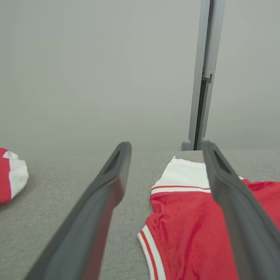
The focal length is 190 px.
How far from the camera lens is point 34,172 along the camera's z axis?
0.40m

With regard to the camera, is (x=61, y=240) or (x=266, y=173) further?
(x=266, y=173)

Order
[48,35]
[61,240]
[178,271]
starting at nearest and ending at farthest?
[61,240] < [178,271] < [48,35]

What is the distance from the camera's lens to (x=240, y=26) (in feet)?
2.00

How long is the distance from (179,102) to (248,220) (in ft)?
2.25

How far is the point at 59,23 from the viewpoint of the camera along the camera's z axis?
612 millimetres

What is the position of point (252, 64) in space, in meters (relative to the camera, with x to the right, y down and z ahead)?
(0.424, -0.290, 0.657)

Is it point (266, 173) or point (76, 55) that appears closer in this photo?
point (266, 173)

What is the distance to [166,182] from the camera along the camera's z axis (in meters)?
0.32

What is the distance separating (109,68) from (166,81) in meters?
0.20

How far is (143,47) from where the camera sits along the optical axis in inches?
25.06

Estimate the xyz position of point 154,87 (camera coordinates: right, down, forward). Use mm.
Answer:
(55, -188, 688)

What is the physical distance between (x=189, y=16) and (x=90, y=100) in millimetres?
435

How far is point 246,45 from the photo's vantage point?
633 mm

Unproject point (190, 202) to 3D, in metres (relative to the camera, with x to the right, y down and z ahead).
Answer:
(0.076, 0.094, 0.270)

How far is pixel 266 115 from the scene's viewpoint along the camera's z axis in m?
0.73

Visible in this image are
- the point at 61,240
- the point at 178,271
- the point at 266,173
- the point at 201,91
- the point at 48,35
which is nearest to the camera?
the point at 61,240

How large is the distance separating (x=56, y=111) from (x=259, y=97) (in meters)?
0.78

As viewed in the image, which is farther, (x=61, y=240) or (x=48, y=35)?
(x=48, y=35)

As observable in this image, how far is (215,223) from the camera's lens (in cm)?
23.4

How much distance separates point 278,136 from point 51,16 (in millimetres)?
976

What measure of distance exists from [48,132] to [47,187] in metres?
0.46

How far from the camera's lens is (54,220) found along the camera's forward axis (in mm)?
270
